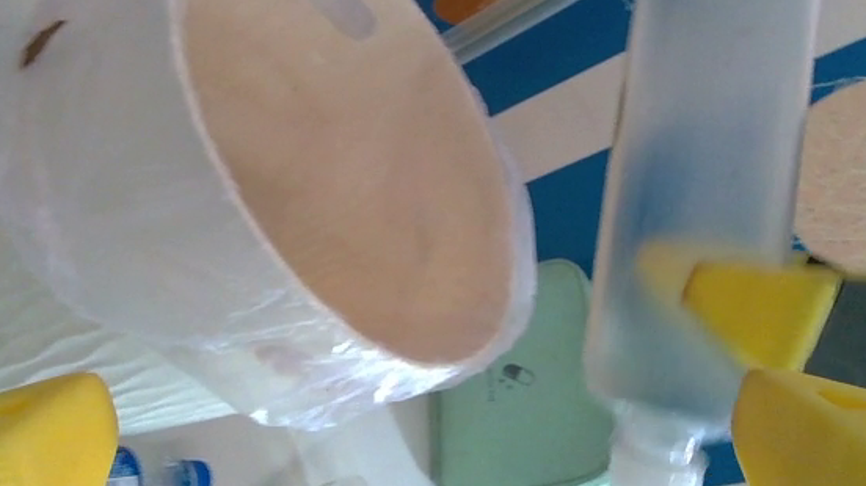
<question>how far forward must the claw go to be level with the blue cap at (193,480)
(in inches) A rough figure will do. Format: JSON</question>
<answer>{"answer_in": 9}</answer>
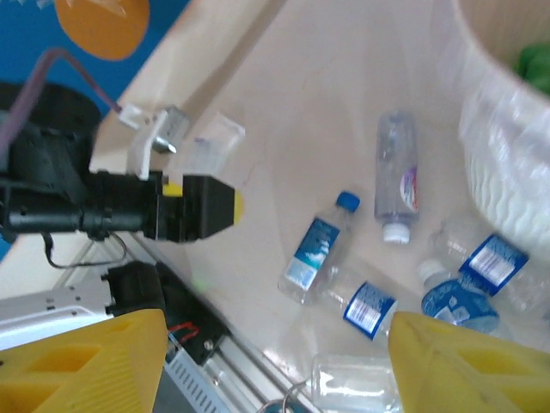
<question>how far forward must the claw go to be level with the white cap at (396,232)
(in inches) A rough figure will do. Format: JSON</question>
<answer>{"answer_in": 11}</answer>
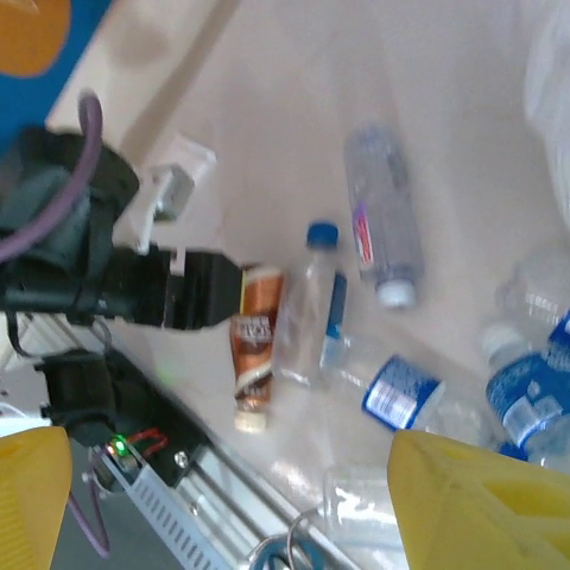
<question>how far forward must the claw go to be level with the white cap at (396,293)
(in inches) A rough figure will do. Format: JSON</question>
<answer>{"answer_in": 11}</answer>
